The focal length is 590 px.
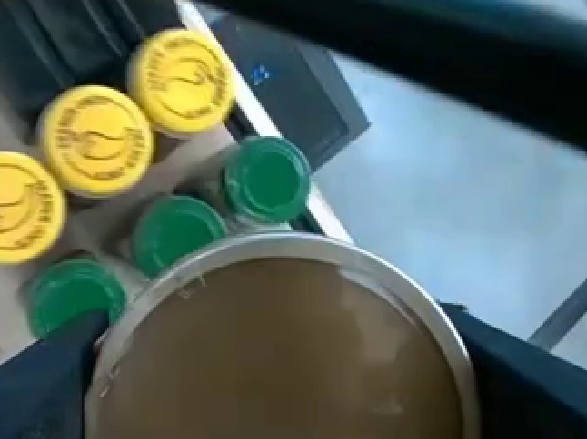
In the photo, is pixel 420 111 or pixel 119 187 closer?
pixel 119 187

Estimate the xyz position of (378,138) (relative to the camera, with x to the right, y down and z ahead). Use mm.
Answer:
(206, -200, 1510)

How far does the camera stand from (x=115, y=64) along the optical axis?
0.936ft

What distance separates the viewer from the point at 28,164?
242 mm

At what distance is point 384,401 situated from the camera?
0.289ft

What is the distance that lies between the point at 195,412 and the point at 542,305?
5.847 feet

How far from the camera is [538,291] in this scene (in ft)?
5.608

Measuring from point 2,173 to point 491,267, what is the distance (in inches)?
61.21

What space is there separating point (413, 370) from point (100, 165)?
0.655ft

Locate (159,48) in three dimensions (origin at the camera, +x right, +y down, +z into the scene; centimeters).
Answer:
(-6.3, -8.0, 27.0)

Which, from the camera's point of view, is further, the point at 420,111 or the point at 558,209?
the point at 558,209

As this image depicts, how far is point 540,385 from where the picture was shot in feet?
0.253

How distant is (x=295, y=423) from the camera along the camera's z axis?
86mm

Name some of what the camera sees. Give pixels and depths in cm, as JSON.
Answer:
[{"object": "green-lidded jars", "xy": [220, 198], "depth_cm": 29.1}]

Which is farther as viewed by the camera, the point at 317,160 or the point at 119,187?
the point at 317,160

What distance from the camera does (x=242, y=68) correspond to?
2.583 ft

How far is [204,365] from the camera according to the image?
85mm
